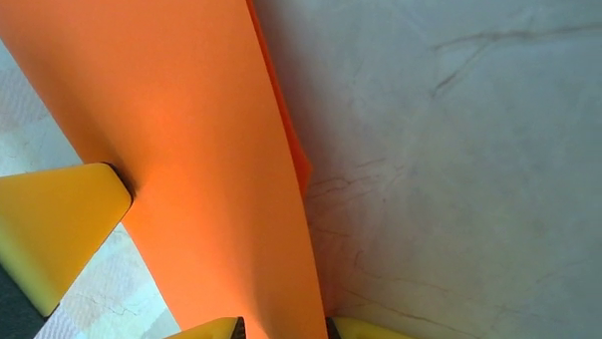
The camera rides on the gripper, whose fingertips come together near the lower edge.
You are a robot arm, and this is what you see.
**Question:** what depth is the orange sheet at (x=134, y=40) at
Tell me briefly.
**Answer:** The orange sheet at (x=134, y=40) sits about 84 mm away.

**Question:** Left or right of the gripper: the orange sheet at (x=134, y=40)? Tell me briefly.
**Answer:** Left, judging by the image.

**Question:** To point my fingers straight at the orange sheet at (x=134, y=40), up or down in my image? Tell me briefly.
**Answer:** Up.

